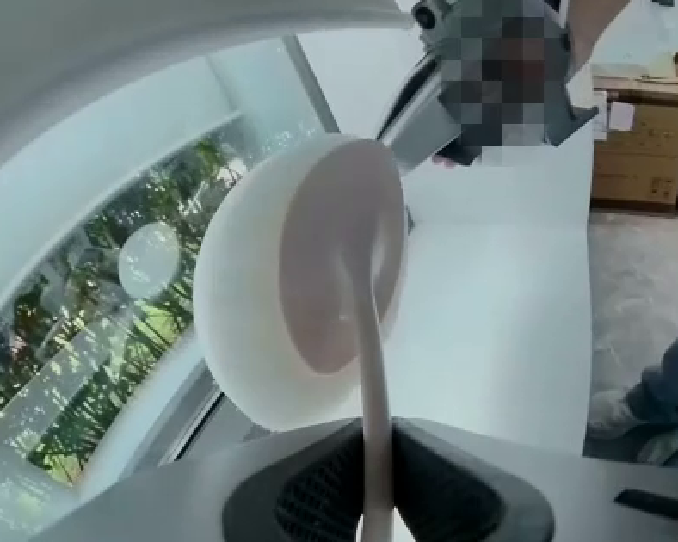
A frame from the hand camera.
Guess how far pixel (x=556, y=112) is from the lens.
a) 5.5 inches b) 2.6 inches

a

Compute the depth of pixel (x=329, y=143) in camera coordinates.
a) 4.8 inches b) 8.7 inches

a

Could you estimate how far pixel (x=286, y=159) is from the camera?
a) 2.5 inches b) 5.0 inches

b

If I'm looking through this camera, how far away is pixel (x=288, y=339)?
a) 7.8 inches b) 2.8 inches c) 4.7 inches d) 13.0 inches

c

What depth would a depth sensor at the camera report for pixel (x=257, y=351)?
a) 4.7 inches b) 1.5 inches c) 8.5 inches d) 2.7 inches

a

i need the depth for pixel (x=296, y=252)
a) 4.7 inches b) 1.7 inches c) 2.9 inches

a

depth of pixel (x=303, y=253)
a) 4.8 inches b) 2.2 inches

a

